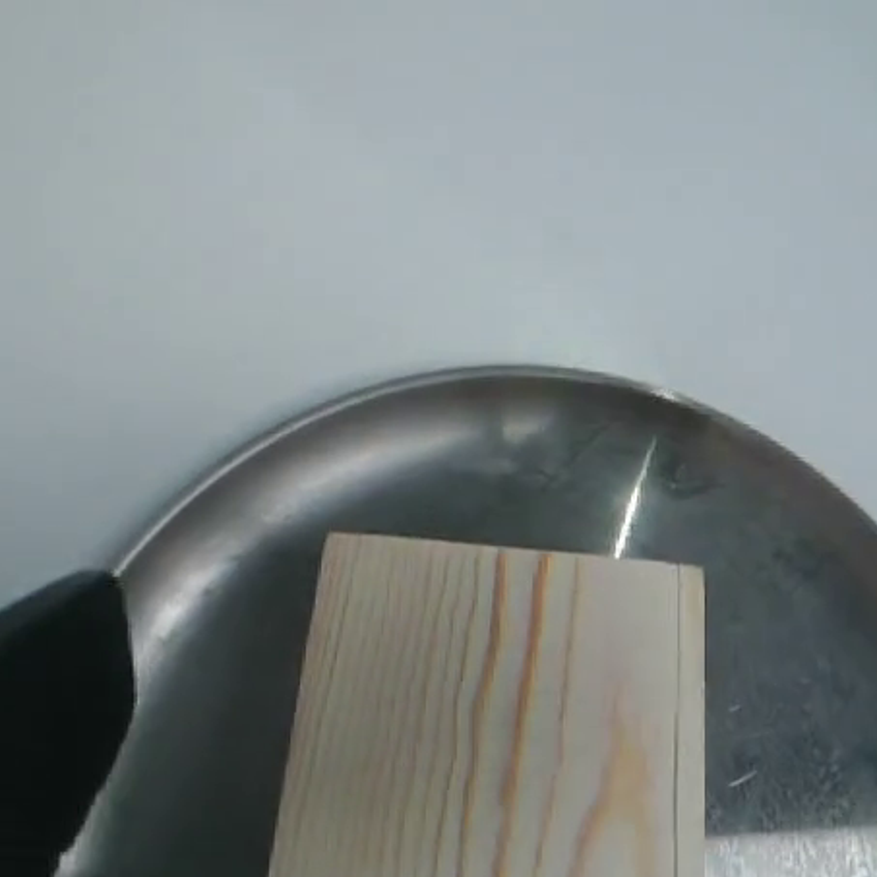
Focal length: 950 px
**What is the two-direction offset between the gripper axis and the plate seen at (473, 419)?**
In gripper coordinates, pointing the fingers straight at the plate seen at (473, 419) calls for a shift of 1.1 cm to the left and 2.6 cm down.

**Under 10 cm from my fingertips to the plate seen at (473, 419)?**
no

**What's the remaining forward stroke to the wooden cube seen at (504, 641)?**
5.7 cm along the approach axis.

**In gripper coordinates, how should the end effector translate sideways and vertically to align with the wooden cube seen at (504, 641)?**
The gripper should go 0.2 cm to the left and 2.9 cm down.

